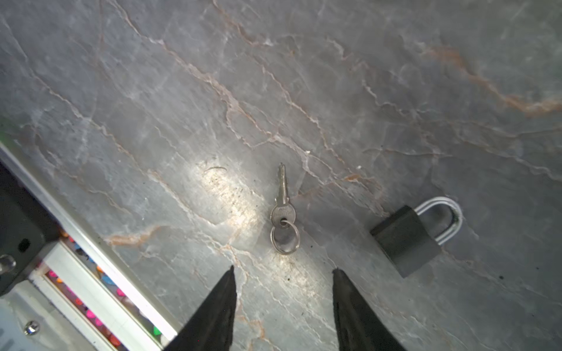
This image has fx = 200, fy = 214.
Scanning the photo from right to left, which object comes up first: the loose silver key near (282,200) or the black padlock near (404,240)?
A: the black padlock B: the loose silver key
A: the black padlock
From the camera's view, which side of the black padlock near (404,240) should I push, right or left, to slide it away from the loose silver key near (282,200)?
A: right B: left
B: left
